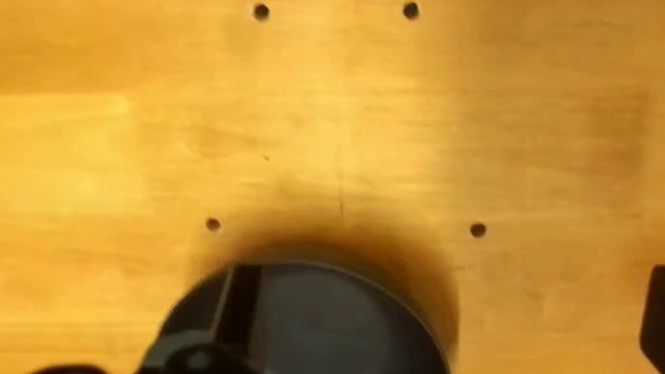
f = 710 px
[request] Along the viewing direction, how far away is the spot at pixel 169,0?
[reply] About 0.39 meters.
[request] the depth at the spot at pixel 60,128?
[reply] About 0.43 meters.
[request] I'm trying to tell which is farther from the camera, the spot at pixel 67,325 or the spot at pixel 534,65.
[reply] The spot at pixel 67,325.
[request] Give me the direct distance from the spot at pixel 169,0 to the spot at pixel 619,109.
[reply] About 0.25 meters.
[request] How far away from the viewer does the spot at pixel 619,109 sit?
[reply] About 0.38 meters.
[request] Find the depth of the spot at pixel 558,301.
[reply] About 0.43 meters.
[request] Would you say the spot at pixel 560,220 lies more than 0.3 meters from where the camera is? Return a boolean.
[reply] True
